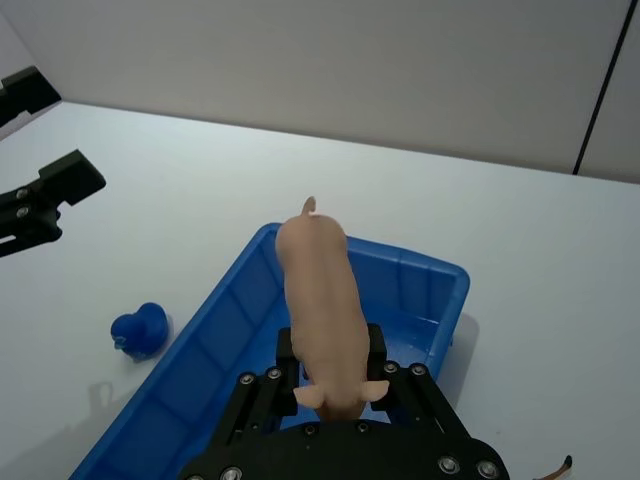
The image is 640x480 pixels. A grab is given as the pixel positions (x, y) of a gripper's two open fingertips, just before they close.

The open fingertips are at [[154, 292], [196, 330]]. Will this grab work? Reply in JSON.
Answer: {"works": false, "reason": "slips"}

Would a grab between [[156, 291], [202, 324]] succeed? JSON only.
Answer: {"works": false, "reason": "slips"}

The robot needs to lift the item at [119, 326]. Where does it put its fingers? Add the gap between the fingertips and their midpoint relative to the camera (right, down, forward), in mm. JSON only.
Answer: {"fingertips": [[109, 363], [177, 301]], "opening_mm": 80, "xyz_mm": [-164, 87, 373]}

